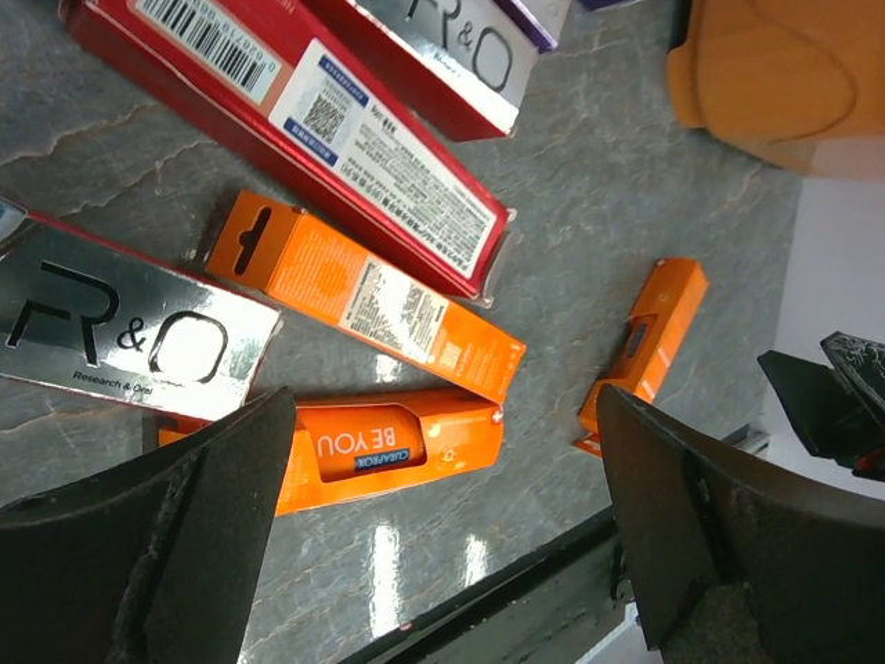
### Suppose a robot must pull the silver carton at x=100, y=321, not push it, so it ends up further off-centre in the image. Which side of the silver carton at x=100, y=321 should the gripper hold, right or left?
1) left 2) right
1)

### Suppose the right side of the image were blacked out. Would the silver carton at x=100, y=321 be hidden?
1) yes 2) no
2)

